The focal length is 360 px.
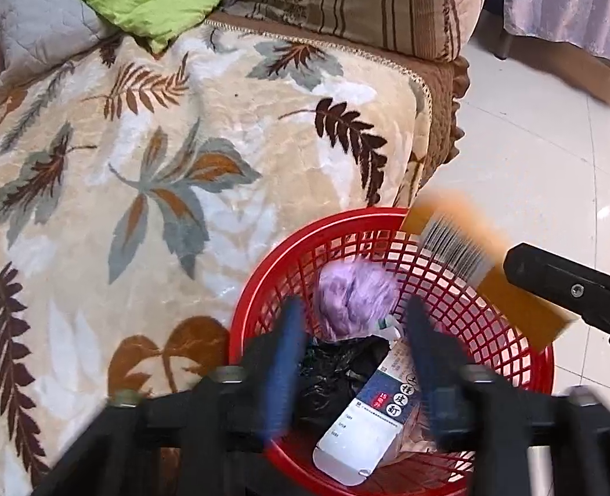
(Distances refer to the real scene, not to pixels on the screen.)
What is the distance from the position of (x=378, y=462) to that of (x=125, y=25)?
0.627 metres

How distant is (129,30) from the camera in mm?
448

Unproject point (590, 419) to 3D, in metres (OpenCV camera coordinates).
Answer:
(0.058, 0.038, 0.051)

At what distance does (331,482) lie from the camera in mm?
160

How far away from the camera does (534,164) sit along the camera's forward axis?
94.6cm

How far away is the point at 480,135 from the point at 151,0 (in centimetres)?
100.9

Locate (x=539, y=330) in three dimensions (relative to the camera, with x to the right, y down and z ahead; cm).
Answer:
(9.8, 3.8, 12.6)

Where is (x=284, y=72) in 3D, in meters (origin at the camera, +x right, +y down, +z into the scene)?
(-0.028, -0.198, 0.376)

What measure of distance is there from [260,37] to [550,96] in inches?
55.91

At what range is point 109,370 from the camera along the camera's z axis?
19.5 cm

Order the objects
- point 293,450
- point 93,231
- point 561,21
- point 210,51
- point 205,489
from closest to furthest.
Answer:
point 205,489 < point 293,450 < point 93,231 < point 210,51 < point 561,21

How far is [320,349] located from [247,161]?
0.161m

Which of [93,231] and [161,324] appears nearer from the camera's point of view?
[161,324]

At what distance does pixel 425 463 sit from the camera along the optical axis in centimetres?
18.8

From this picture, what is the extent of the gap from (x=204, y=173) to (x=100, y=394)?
0.185 m

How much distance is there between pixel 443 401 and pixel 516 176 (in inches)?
41.56

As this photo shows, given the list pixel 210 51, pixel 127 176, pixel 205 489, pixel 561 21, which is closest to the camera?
pixel 205 489

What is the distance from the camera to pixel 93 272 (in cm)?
23.1

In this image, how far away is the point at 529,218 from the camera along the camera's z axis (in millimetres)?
824

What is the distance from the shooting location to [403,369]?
0.219 m

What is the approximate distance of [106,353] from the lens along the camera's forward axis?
0.200 metres

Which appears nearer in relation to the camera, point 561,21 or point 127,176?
point 127,176

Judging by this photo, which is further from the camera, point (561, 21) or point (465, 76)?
point (561, 21)
